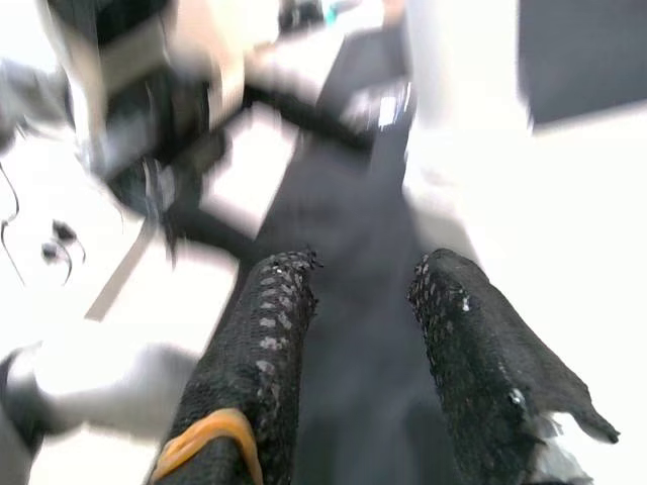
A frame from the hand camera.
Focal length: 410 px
Q1. what is distance of pixel [186, 142] to the camera
A1. 16.6 cm

Q2. Now find how far pixel [141, 24] is from pixel [186, 142].
A2. 4.5 cm

Q3. Pixel [60, 44] is how far from the camera?
A3. 13.1 cm

Q4. nearer the camera? pixel [324, 115] or pixel [510, 349]
A4. pixel [510, 349]

Q5. Is pixel [141, 24] farther from the camera than pixel [576, 458], or is it the other way around?
A5. pixel [141, 24]

Q6. Depth estimate for pixel [446, 324], please.
A6. 7.7 cm

